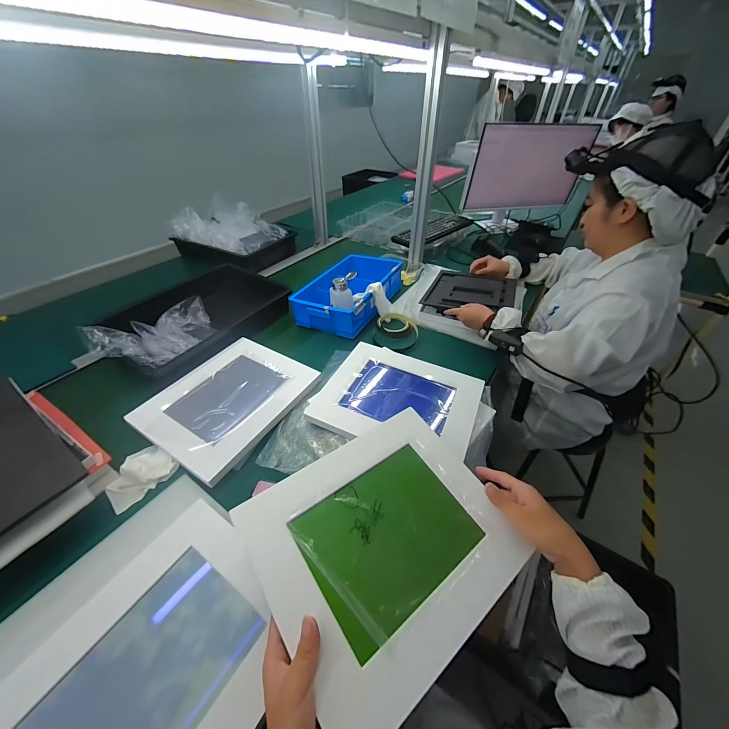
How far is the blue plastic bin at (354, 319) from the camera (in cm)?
93.6
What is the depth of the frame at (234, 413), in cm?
64.9
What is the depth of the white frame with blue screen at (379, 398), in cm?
63.1
